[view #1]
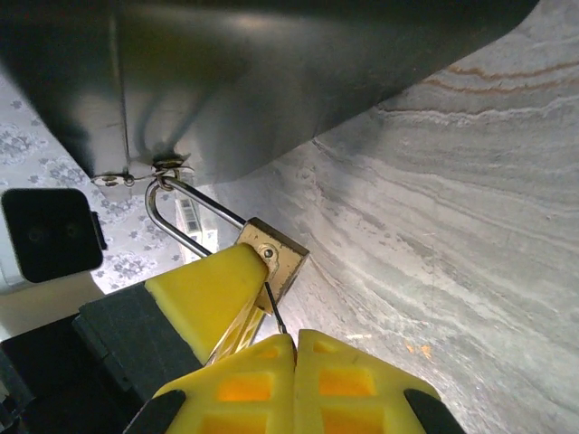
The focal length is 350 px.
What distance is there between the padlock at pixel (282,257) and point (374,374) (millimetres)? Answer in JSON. {"result_mm": 65}
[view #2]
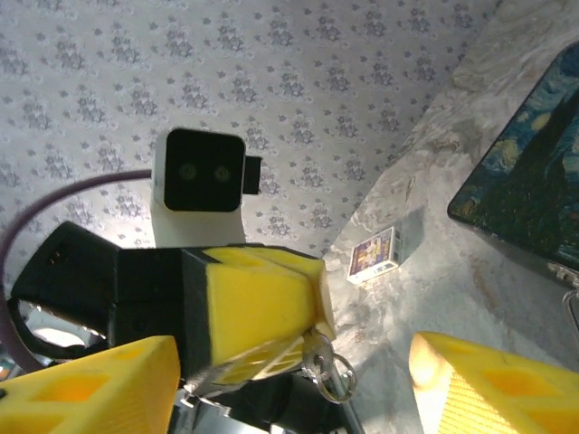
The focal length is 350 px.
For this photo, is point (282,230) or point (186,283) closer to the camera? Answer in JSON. {"result": "point (186,283)"}
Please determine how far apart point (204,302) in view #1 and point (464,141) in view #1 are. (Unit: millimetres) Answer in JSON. {"result_mm": 91}
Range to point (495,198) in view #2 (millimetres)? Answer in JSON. {"result_mm": 275}
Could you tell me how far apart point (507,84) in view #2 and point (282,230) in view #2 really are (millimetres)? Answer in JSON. {"result_mm": 437}
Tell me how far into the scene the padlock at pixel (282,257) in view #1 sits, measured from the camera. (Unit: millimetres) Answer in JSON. {"result_mm": 129}
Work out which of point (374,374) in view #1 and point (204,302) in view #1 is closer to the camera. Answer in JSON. {"result": "point (374,374) in view #1"}
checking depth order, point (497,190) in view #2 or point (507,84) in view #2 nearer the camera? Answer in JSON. {"result": "point (497,190) in view #2"}
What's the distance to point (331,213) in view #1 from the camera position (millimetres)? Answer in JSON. {"result_mm": 143}
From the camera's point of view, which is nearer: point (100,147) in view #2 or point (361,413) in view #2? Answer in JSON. {"result": "point (361,413) in view #2"}
